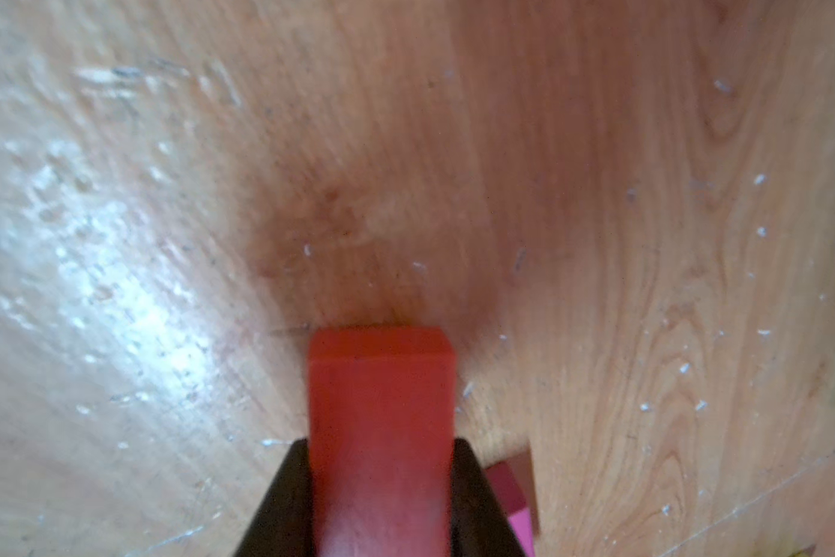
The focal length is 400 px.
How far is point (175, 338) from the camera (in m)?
0.084
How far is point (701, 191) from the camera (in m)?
0.104
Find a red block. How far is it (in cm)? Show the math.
Position in the image: (382, 374)
Endpoints: (310, 465), (450, 465)
Size in the image = 450 - 310 = 140 px
Real size ≈ 2.9 cm
Depth = focal length * real size / size in the image = 400 * 2.9 / 140 = 8.3 cm
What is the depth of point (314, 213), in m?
0.080
